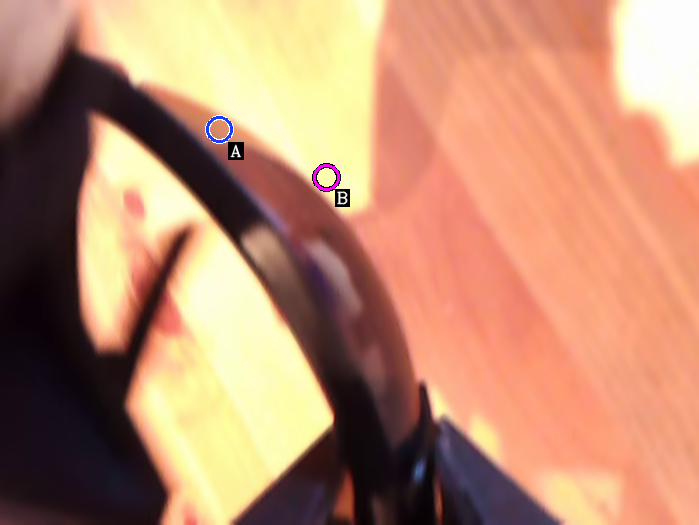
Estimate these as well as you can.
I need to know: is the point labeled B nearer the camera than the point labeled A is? no
